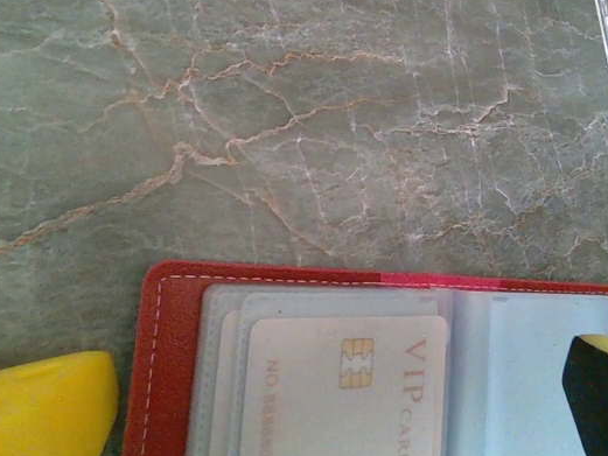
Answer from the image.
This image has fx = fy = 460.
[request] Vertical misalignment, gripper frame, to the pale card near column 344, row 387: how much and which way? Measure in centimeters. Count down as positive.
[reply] 1.6
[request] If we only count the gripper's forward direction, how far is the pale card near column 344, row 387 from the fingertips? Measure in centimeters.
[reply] 0.7
